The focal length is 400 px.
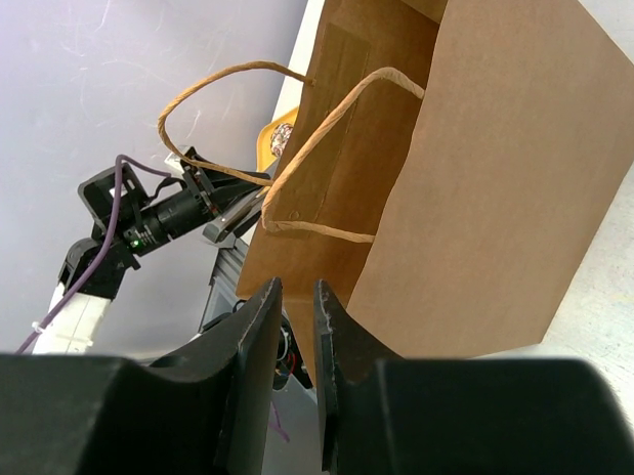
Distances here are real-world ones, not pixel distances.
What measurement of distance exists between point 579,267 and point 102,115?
0.73 meters

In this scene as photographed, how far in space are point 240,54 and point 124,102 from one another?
0.24m

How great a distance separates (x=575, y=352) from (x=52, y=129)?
2.599ft

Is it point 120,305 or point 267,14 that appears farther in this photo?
point 120,305

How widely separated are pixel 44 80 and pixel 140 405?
0.76 meters

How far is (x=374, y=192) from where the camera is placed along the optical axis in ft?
1.07

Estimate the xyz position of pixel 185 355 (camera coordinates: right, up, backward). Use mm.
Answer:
(-26, -23, -77)

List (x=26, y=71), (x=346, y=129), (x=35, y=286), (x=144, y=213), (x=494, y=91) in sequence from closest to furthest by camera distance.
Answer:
(x=494, y=91), (x=346, y=129), (x=144, y=213), (x=26, y=71), (x=35, y=286)

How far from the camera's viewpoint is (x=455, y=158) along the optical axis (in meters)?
0.21

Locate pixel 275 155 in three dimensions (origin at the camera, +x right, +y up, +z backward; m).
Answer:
(-0.081, 0.158, -0.772)

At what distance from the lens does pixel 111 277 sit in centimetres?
49.9

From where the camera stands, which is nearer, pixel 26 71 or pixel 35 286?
pixel 26 71

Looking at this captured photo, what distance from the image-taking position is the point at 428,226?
0.22 metres

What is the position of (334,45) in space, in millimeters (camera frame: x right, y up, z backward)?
(11, 124, -258)

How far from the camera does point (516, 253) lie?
30.5 centimetres

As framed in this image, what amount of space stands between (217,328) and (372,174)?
24.2 cm

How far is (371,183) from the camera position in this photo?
0.32 m

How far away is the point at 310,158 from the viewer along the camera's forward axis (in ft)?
0.92

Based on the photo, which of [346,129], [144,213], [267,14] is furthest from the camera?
[267,14]

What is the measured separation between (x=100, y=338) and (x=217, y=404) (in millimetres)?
944

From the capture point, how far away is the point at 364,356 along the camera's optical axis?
78 millimetres

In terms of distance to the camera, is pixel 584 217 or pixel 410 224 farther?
pixel 584 217

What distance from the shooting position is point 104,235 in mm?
493
